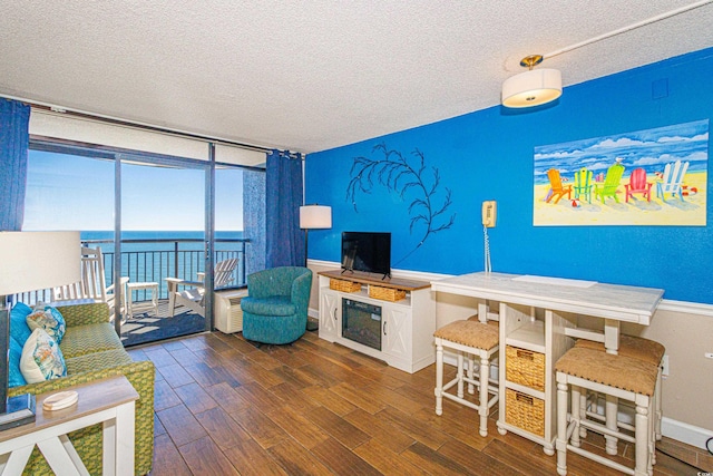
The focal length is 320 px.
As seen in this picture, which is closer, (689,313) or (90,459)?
(90,459)

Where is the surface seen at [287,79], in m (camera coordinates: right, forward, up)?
(-0.52, 2.44, 1.20)

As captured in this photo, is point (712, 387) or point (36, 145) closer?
point (712, 387)

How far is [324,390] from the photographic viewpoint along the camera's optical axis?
8.88 feet

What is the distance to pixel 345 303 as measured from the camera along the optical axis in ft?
12.1

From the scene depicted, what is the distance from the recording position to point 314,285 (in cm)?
485

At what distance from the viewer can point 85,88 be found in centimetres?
262

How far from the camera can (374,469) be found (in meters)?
1.82

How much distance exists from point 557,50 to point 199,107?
2906 mm

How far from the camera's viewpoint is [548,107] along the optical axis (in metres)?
2.64

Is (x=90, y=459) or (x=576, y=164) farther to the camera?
(x=576, y=164)

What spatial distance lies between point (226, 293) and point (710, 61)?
16.2 ft

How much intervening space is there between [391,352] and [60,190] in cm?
387

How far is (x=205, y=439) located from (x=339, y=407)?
36.5 inches

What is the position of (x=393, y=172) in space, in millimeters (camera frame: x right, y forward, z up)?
(441, 3789, 777)

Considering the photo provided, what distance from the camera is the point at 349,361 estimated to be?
3295 mm

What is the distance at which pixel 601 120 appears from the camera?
7.86 feet

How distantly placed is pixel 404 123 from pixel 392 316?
203 centimetres

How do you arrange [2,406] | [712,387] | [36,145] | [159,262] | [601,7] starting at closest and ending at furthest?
[2,406]
[601,7]
[712,387]
[36,145]
[159,262]

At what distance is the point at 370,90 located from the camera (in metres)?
2.64

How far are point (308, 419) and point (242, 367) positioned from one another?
3.76 ft

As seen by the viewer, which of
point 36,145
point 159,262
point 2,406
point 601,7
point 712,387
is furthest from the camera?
point 159,262

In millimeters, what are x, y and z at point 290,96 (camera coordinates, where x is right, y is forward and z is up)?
(-571, 2764, 1219)
